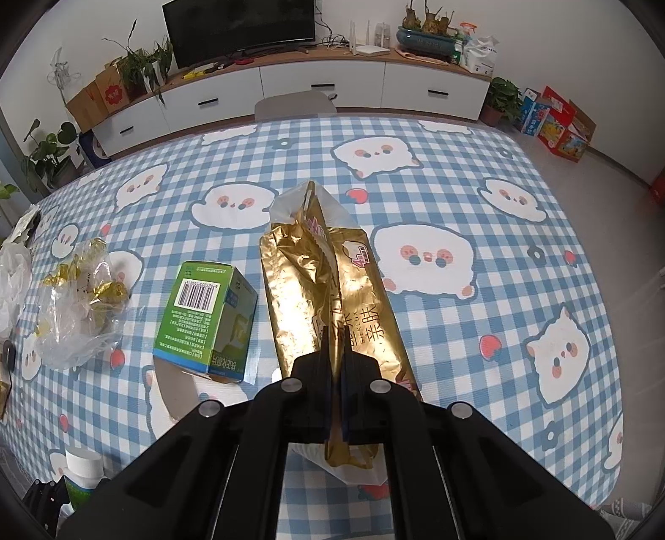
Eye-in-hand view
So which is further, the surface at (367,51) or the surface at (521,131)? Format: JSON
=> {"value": "surface at (521,131)"}
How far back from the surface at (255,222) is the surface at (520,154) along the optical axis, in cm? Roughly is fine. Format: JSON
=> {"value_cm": 7}
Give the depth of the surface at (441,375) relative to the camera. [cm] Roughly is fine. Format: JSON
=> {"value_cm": 18}
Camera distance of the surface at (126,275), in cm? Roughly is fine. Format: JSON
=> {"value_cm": 22}
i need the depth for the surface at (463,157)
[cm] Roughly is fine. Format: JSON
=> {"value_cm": 30}
